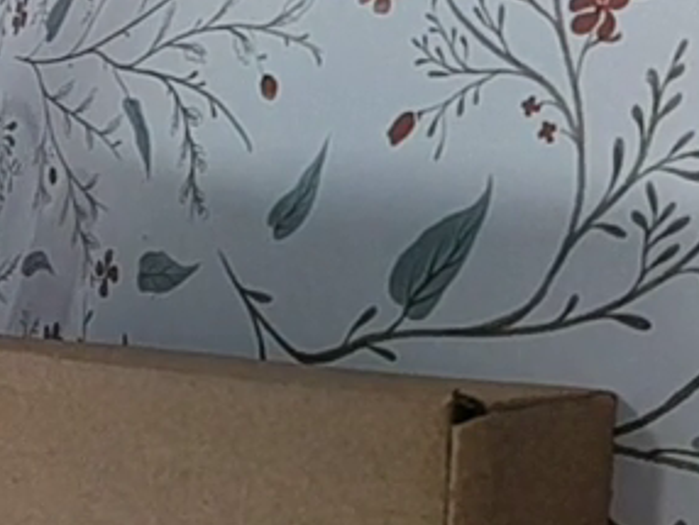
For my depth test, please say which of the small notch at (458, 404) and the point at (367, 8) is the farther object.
Of the small notch at (458, 404) and the point at (367, 8), the camera is farther from the point at (367, 8).
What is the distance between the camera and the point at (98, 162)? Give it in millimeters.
From the lens, the point at (98, 162) is about 273 mm away.
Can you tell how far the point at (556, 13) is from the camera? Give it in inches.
Looking through the camera, the point at (556, 13) is about 5.9 in away.
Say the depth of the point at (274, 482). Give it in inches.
In camera coordinates, the point at (274, 482) has a depth of 4.2 in.
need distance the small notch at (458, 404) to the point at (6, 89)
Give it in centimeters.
The distance from the small notch at (458, 404) to the point at (6, 89) is 32.2 cm.
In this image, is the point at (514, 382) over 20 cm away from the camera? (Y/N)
N
